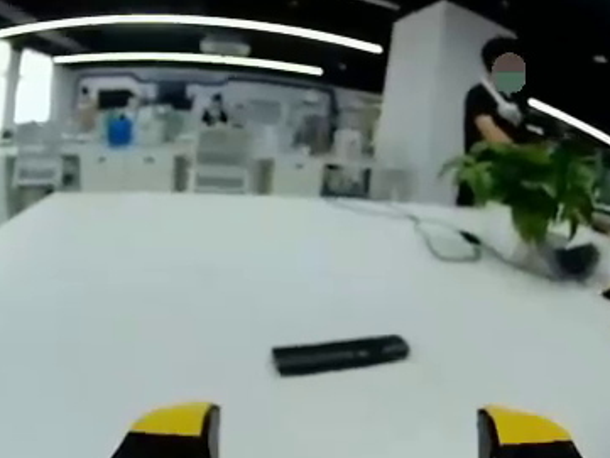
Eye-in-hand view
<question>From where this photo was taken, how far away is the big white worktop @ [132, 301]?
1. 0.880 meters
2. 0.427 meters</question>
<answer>2</answer>
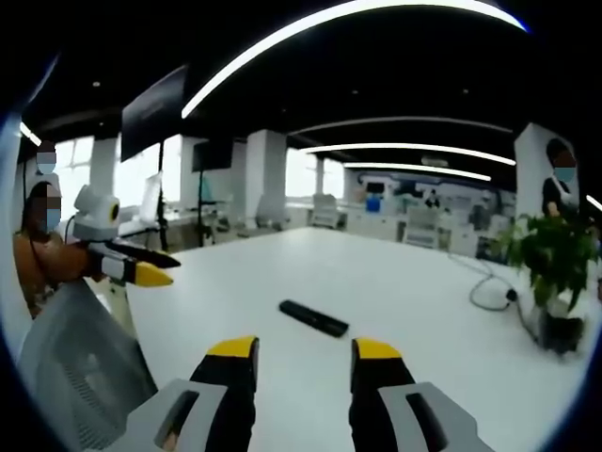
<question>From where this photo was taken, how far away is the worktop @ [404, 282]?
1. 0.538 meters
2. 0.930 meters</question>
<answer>1</answer>
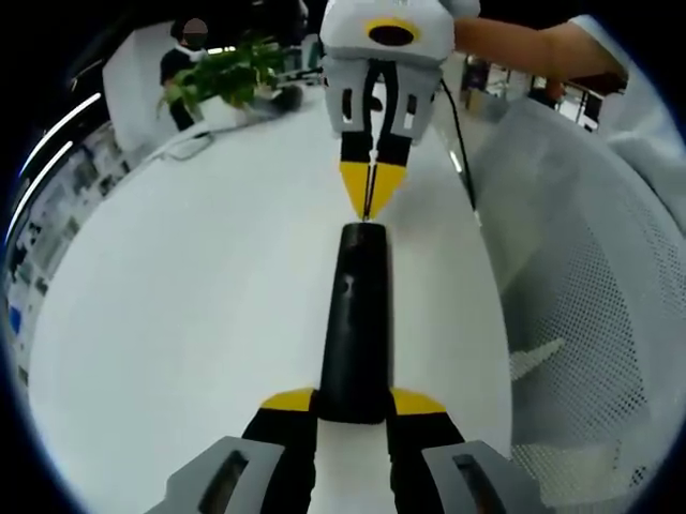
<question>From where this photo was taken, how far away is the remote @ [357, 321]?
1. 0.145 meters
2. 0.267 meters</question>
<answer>1</answer>
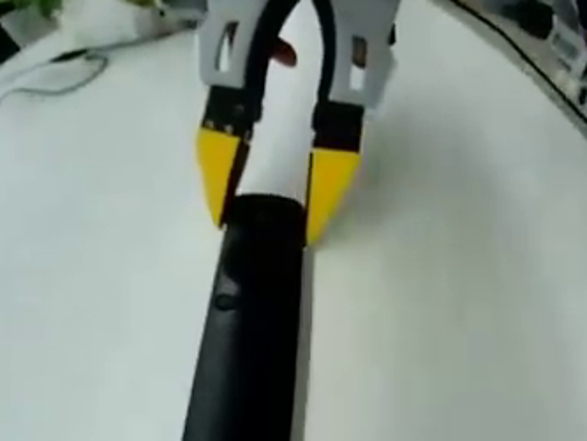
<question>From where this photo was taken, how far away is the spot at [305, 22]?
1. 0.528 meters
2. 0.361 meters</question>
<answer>1</answer>
